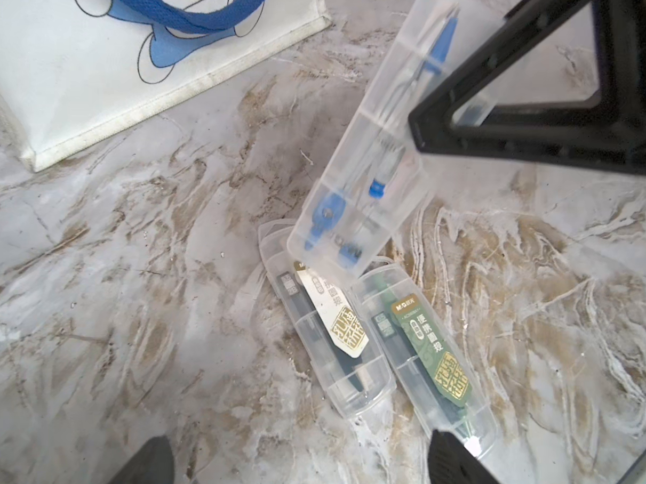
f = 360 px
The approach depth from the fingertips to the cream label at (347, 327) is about 0.129 m.
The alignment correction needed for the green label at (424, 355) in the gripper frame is 0.079 m right and 0.077 m down.
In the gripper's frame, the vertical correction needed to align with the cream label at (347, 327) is 0.063 m down.
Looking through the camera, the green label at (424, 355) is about 0.237 m away.
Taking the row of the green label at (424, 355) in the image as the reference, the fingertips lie below it.
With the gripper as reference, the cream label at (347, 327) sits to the right.
